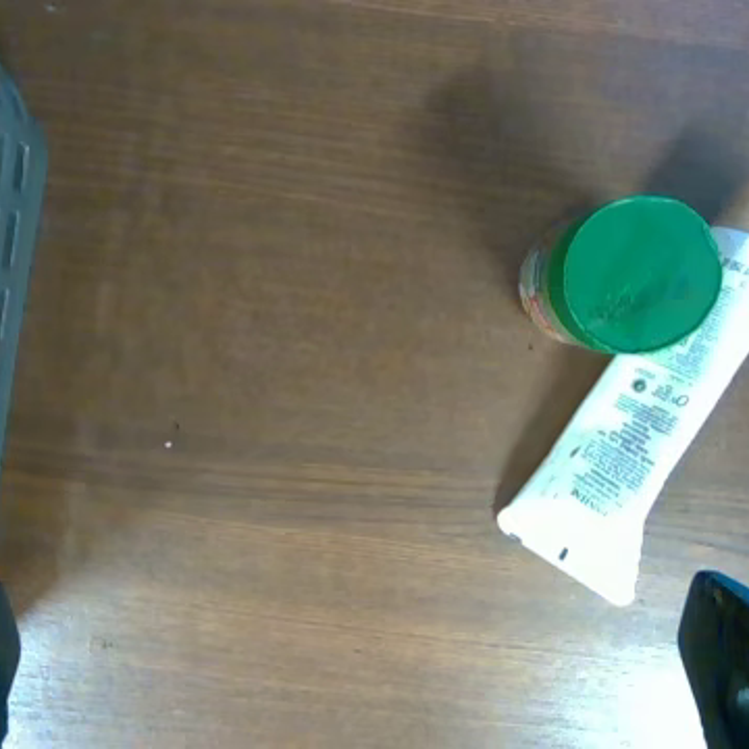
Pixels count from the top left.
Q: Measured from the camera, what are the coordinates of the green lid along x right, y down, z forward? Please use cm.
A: (11.5, -4.7, 27.7)
